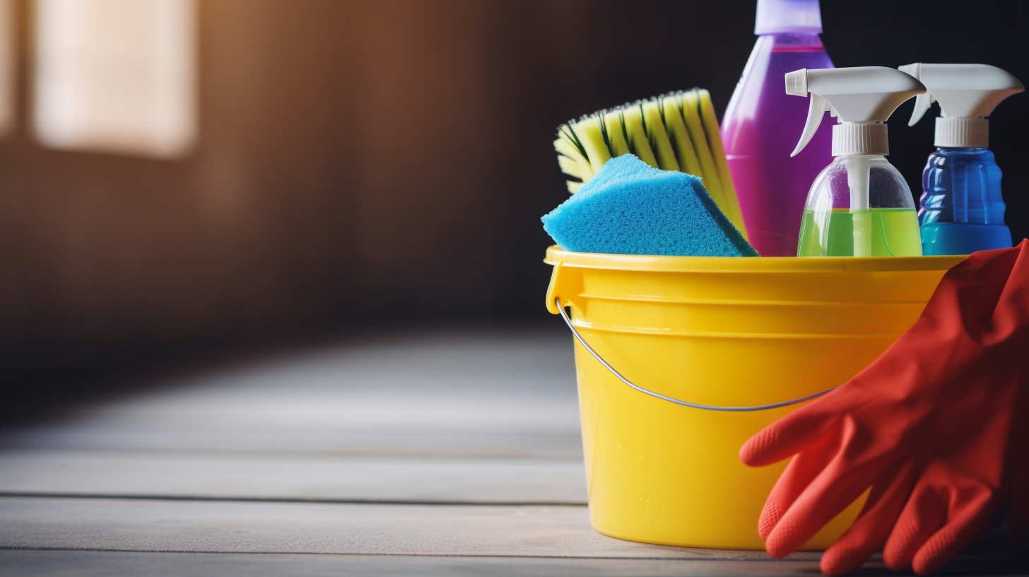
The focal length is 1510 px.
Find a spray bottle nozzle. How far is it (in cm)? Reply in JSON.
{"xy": [851, 99], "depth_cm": 95.6}
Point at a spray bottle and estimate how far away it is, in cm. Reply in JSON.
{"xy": [962, 158], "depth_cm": 101.4}
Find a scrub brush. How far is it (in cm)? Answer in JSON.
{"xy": [652, 144], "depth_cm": 108.8}
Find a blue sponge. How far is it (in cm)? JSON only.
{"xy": [643, 214], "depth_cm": 97.2}
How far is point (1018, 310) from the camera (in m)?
0.933
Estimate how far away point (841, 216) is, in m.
0.969
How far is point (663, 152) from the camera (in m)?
1.087
